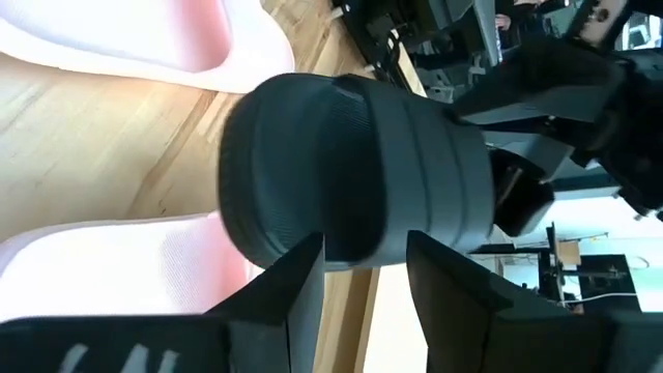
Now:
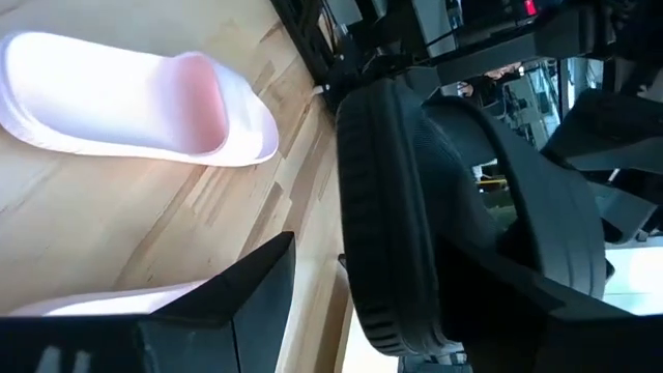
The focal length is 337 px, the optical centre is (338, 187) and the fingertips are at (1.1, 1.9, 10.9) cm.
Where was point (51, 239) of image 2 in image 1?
[51, 163]
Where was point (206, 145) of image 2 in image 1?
[210, 62]
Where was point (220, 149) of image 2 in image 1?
[225, 66]
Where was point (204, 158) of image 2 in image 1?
[210, 77]
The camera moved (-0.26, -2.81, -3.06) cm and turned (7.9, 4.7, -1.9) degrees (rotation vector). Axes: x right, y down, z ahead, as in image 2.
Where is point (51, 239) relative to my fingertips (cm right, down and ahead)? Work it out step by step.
Same point in image 1: (51, 163)
Lens distortion: small
With the camera's turn undone = (51, 163) rotated by (-7.9, -4.7, 1.9) degrees = (1, 199)
Shift in x = 1 - 51 = -50 px
Pixels from centre = 1 - 338 = -337 px
Depth = (focal length * move right - pixels from centre * move ahead) / shift = (337 * (-0.26) - (-337) * (-3.06)) / (-50) = (-87.62 - 1031.22) / (-50) = -1118.84 / (-50) = 22.4 cm
Right of the camera ~ -19.4 cm
Down from the camera ~ 3.5 cm
From the fingertips = (right, down, depth) - fingertips = (-19.4, 3.5, 22.4) - (1.1, 1.9, 10.9) = (-20.5, 1.6, 11.5) cm
Between the fingers? no
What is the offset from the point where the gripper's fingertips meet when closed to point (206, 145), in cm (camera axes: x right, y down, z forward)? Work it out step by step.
Same point in image 1: (210, 62)
Lens distortion: small
With the camera's turn undone = (210, 62) rotated by (-7.9, -4.7, 1.9) degrees = (187, 105)
Shift in y = 105 - 145 = -40 px
Pixels from centre = 105 - 187 = -82 px
Depth = (focal length * move down - pixels from centre * move ahead) / shift = (337 * (-2.81) - (-82) * (-3.06)) / (-40) = (-946.97 - 250.92) / (-40) = -1197.89 / (-40) = 29.9 cm
Right of the camera = (x - centre x) * depth / focal length = (206 - 338) * 29.9 / 337 = -11.7 cm
Down from the camera = (y - centre y) * depth / focal length = (145 - 187) * 29.9 / 337 = -3.7 cm
From the fingertips = (right, down, depth) - fingertips = (-11.7, -3.7, 29.9) - (1.1, 1.9, 10.9) = (-12.8, -5.6, 19.0) cm
Between the fingers? no
